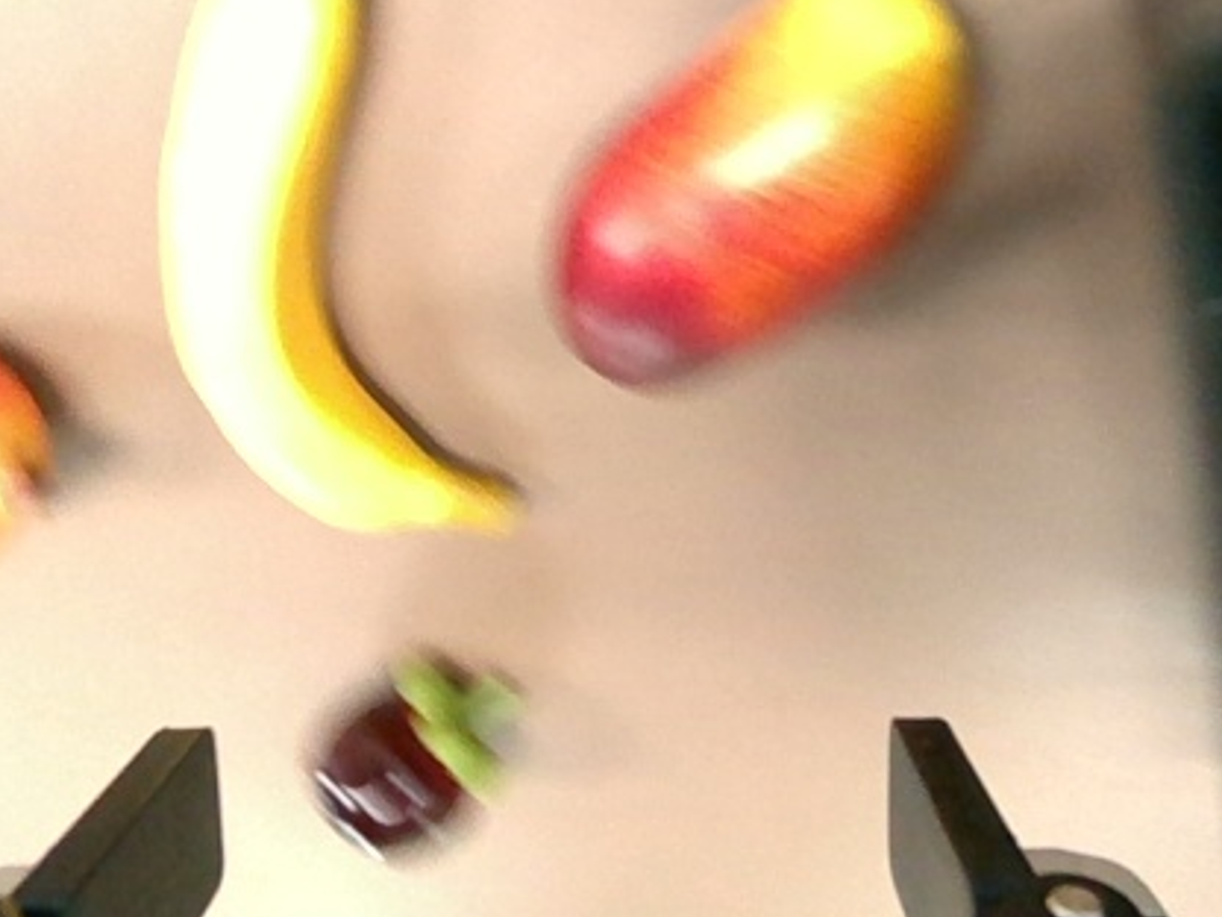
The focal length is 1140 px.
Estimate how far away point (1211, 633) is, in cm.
34.1
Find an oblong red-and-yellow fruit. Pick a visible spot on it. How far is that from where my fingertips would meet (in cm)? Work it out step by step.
Where the fingertips would meet: pixel (560, 749), depth ~ 16.4 cm
Oblong red-and-yellow fruit: pixel (762, 168), depth ~ 24.4 cm
Ahead = object depth - fingertip depth = 24.4 - 16.4 = 8.0 cm
Right of the fingertips ~ 3.8 cm
Down from the fingertips ~ -9.4 cm
Total distance = sqrt(ahead**2 + right**2 + down**2) = sqrt(8.0**2 + 3.8**2 + (-9.4)**2) = 12.9 cm
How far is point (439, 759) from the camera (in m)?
0.391
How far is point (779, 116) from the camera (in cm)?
24.2
